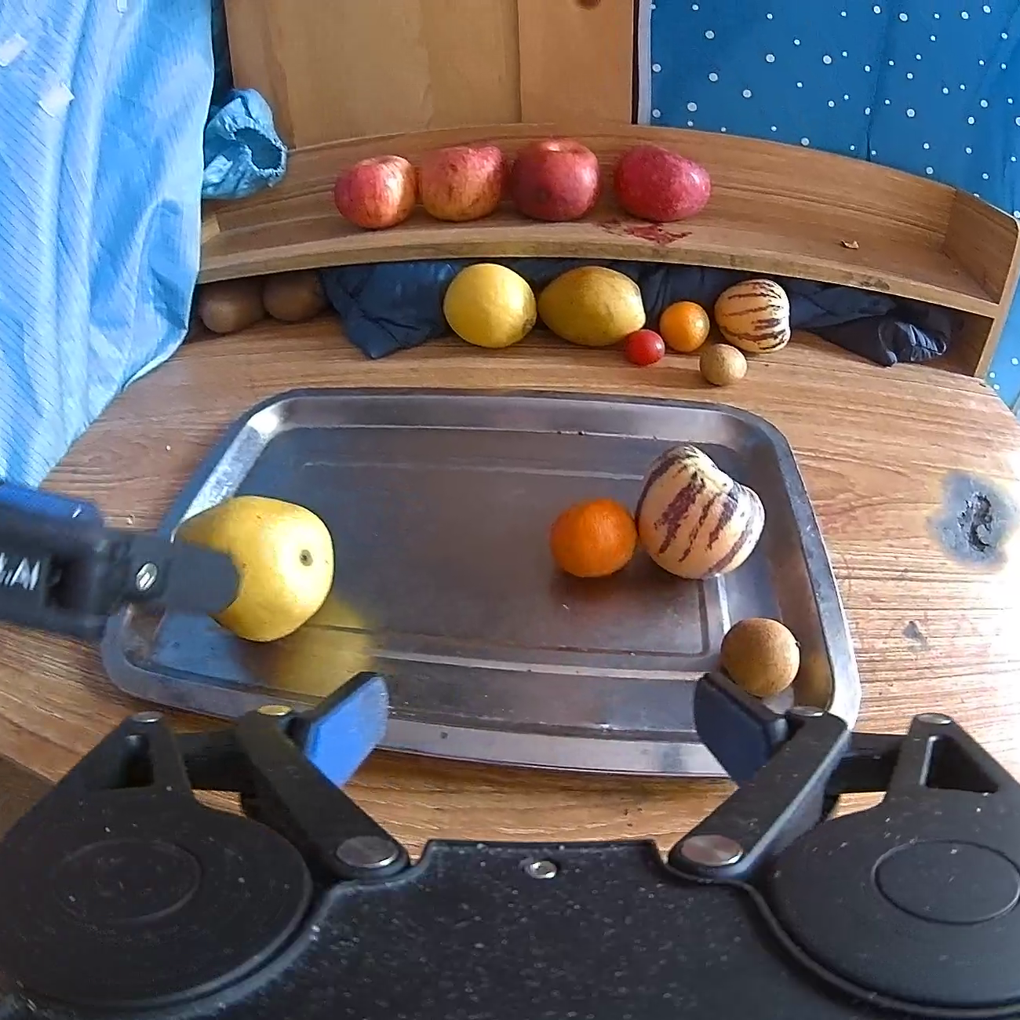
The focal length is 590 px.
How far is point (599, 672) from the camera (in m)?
0.206
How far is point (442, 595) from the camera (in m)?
0.232
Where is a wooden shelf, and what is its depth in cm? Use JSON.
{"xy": [770, 228], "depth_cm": 37.4}
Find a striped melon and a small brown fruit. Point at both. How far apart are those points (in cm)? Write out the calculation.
Striped melon: at (699, 515), depth: about 20.4 cm
Small brown fruit: at (759, 656), depth: about 18.5 cm
Offset in the image plane: about 5.0 cm
Depth offset = 20.4 - 18.5 = 1.9 cm
Distance = sqrt(offset in the image plane^2 + depth offset^2) = sqrt(5.0^2 + 1.9^2) = 5.3 cm
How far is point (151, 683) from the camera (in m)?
0.183
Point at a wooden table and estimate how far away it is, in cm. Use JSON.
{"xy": [927, 471], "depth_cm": 28.0}
